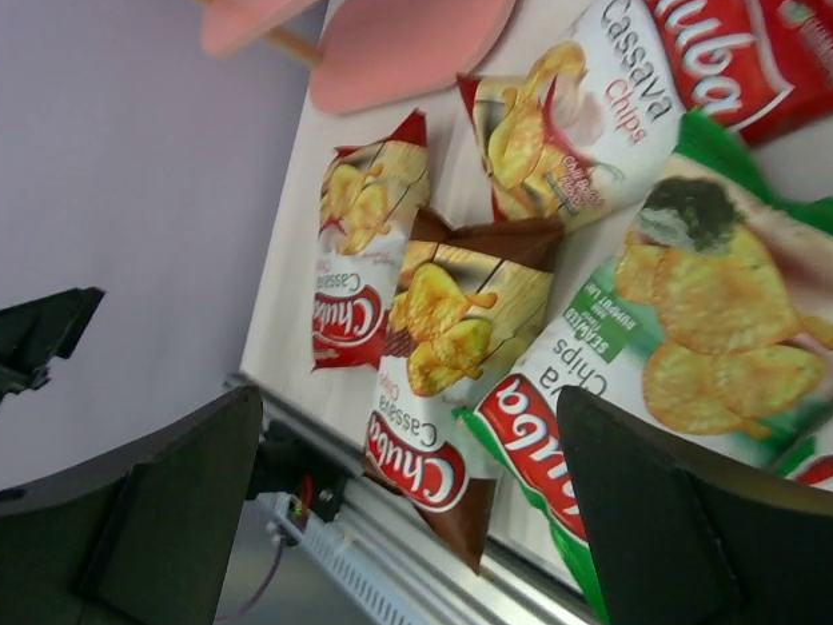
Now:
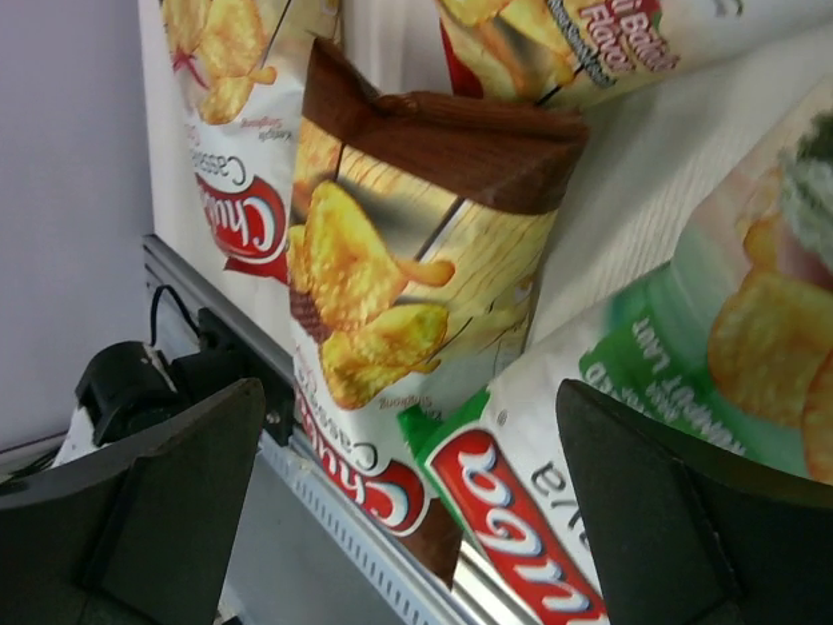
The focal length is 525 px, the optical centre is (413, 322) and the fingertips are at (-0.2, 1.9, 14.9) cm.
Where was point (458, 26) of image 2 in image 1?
[503, 190]
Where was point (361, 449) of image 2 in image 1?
[426, 429]
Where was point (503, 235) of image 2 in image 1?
[524, 281]
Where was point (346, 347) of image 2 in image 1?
[428, 350]
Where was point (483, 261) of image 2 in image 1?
[513, 295]
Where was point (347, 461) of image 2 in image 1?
[413, 447]
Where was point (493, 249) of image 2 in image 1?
[518, 288]
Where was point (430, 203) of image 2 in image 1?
[486, 264]
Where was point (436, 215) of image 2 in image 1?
[489, 269]
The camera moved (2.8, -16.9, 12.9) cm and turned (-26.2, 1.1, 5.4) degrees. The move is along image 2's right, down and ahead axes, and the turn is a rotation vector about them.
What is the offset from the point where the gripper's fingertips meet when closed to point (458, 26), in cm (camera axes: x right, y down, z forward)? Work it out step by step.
Same point in image 1: (503, 190)
Lens distortion: small
Without the rotation = (503, 190) rotated by (26.2, -1.1, -5.4) degrees = (486, -133)
Shift in y = -133 - 26 = -159 px
Pixels from centre = -133 - 322 = -455 px
Depth = (focal length * move down - pixels from centre * move ahead) / shift = (525 * (-16.9) - (-455) * 12.9) / (-159) = (-8872.5 - (-5869.5)) / (-159) = -3003 / (-159) = 18.9 cm
Right of the camera = (x - centre x) * depth / focal length = (458 - 413) * 18.9 / 525 = 1.6 cm
Down from the camera = (y - centre y) * depth / focal length = (26 - 322) * 18.9 / 525 = -10.7 cm
From the fingertips = (right, down, depth) - fingertips = (1.6, -10.7, 18.9) - (-0.2, 1.9, 14.9) = (1.8, -12.6, 4.0) cm
Would the fingertips close on that exact spot? no
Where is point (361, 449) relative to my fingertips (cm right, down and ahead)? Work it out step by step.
Same point in image 1: (426, 429)
Lens distortion: small
Without the rotation = (426, 429) rotated by (26.2, -1.1, -5.4) degrees = (414, 184)
Shift in y = 184 - 449 = -265 px
Pixels from centre = 184 - 322 = -138 px
Depth = (focal length * move down - pixels from centre * move ahead) / shift = (525 * (-16.9) - (-138) * 12.9) / (-265) = (-8872.5 - (-1780.2)) / (-265) = -7092.3 / (-265) = 26.8 cm
Right of the camera = (x - centre x) * depth / focal length = (361 - 413) * 26.8 / 525 = -2.7 cm
Down from the camera = (y - centre y) * depth / focal length = (449 - 322) * 26.8 / 525 = 6.5 cm
From the fingertips = (right, down, depth) - fingertips = (-2.7, 6.5, 26.8) - (-0.2, 1.9, 14.9) = (-2.5, 4.6, 11.9) cm
Would the fingertips close on that exact spot? no
